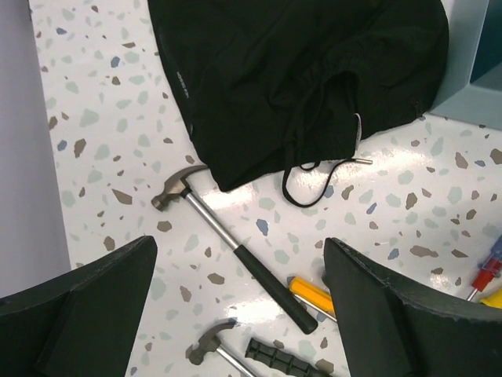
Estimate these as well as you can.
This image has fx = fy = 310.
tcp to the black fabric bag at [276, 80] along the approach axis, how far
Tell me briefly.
The black fabric bag at [276, 80] is 23.9 cm ahead.
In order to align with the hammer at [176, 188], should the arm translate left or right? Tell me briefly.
Should be left.
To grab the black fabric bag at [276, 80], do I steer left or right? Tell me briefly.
Right, that's it.
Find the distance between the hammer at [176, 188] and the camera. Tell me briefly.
It's about 36.8 cm away.
